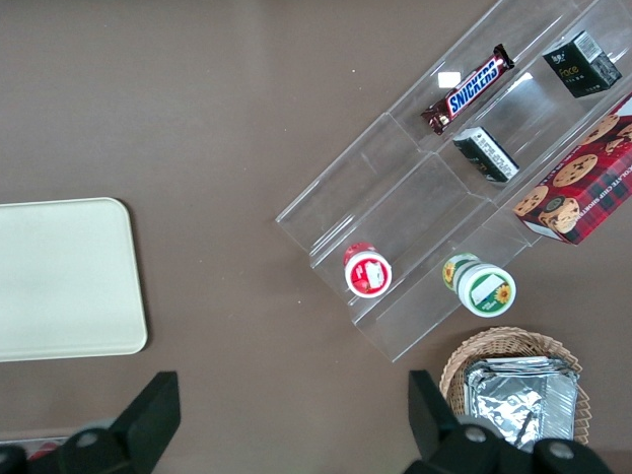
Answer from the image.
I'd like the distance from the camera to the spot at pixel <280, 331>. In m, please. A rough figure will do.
The depth is 0.65 metres.
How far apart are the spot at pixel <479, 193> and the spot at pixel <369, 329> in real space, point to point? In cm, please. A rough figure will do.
That's roughly 27 centimetres.
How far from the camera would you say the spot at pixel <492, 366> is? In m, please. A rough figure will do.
I'd estimate 0.60 metres.
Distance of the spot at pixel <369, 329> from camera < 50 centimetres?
No.
